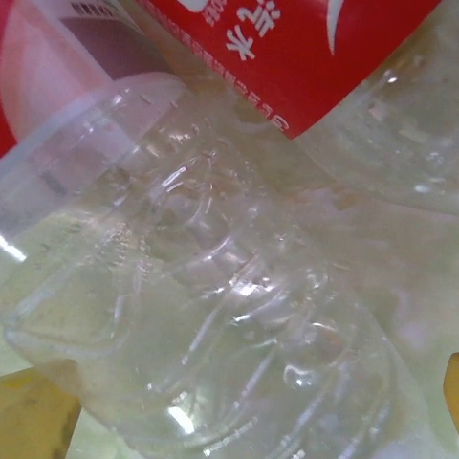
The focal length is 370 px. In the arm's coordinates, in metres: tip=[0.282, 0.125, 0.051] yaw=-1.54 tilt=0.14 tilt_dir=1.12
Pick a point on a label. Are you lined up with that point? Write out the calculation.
Label: at (294, 54)
Going straight down, the gripper lands at: (273, 299)
Error right in the image ≈ 0.007 m
Error up in the image ≈ 0.072 m
Image right, in the arm's axes = (cos(yaw), sin(yaw)) = (cos(-1.54), sin(-1.54)) = (0.031, -1.000)
Image up, in the arm's axes = (-sin(yaw), cos(yaw)) = (1.000, 0.031)
Move = error right · image right + error up · image up = 0.007 · (0.031, -1.000) + 0.072 · (1.000, 0.031) = (0.072, -0.005) m
Goal = tip + move = (0.282, 0.125) + (0.072, -0.005) = (0.354, 0.120) m
Length of the move = √(0.072² + (-0.005)²) = 0.072 m
Lined up (within 0.02 m)? 0.072 ≥ 0.02, so no
